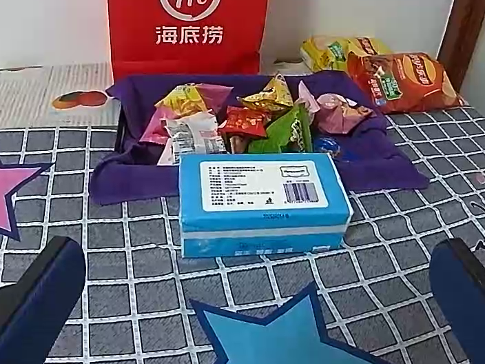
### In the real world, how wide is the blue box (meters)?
0.098 m

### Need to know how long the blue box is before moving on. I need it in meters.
0.156 m

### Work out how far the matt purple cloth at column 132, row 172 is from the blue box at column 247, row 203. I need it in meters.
0.133 m

